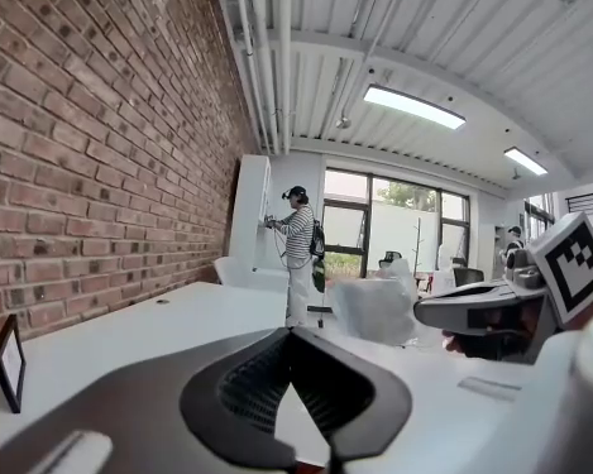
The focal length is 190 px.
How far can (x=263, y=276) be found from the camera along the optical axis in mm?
1763

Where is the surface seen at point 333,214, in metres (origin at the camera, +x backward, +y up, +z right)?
(-3.501, 0.424, 0.681)

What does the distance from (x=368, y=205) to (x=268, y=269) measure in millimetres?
2433

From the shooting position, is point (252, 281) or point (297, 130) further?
point (297, 130)

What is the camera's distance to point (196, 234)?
117.3 centimetres

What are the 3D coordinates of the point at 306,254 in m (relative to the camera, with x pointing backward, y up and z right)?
(-2.185, -0.204, 0.116)

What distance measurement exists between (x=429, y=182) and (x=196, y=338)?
4657 mm

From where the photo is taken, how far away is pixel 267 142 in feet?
8.678

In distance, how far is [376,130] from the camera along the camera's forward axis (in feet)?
8.730

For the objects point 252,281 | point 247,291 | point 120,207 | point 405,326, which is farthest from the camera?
point 252,281

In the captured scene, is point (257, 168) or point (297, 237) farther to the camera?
point (297, 237)

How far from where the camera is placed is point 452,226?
149.21 inches

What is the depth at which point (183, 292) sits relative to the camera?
2.968 feet

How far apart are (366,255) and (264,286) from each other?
7.734ft

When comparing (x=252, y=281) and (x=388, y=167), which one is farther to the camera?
(x=388, y=167)

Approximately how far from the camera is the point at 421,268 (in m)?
3.579

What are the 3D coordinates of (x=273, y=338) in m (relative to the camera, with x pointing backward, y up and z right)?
(-0.093, -0.053, -0.012)

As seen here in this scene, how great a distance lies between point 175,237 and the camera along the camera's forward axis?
3.007 feet

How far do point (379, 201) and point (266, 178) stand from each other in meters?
2.590

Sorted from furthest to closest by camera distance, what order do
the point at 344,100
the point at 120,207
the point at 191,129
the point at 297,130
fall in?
the point at 297,130 > the point at 344,100 > the point at 191,129 > the point at 120,207

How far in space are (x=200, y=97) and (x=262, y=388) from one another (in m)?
1.318

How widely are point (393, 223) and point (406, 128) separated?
70.27 inches

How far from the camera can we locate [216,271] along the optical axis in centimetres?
122.3
